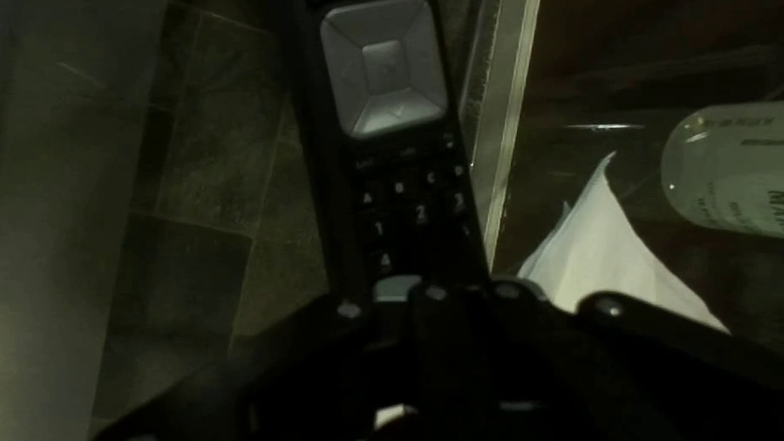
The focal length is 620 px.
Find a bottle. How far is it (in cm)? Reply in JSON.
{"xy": [762, 158], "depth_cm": 21.1}
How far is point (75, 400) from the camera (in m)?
0.17
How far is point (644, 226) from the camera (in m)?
0.27
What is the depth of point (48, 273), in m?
0.16
